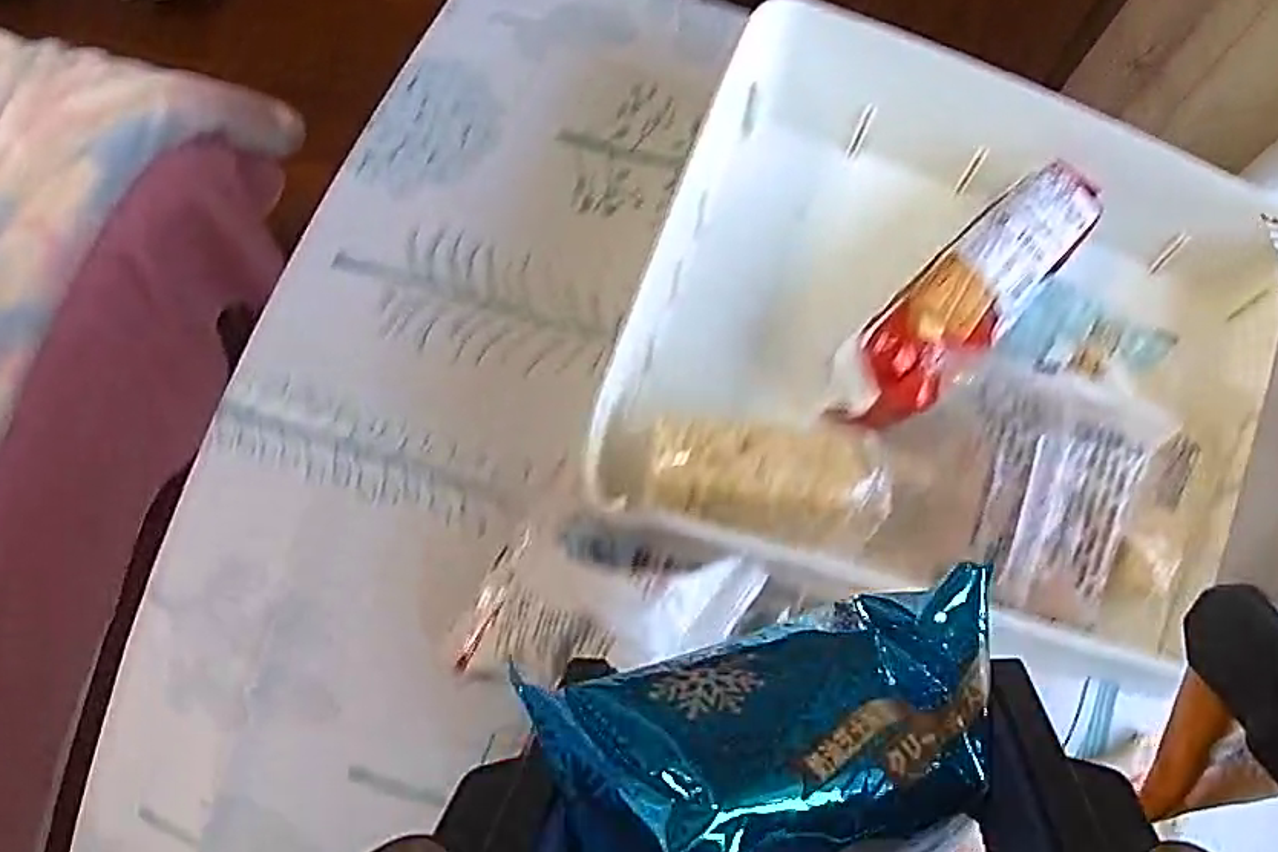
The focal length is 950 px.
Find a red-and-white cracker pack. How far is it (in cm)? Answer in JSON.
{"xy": [966, 299], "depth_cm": 38.8}
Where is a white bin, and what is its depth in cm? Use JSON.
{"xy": [788, 85], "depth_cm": 43.5}
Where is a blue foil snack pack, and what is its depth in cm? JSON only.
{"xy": [771, 760], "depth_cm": 9.8}
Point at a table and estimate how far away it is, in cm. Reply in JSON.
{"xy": [422, 328], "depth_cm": 39.9}
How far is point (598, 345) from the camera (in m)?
0.413
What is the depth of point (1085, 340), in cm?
43.0
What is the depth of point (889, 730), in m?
0.102
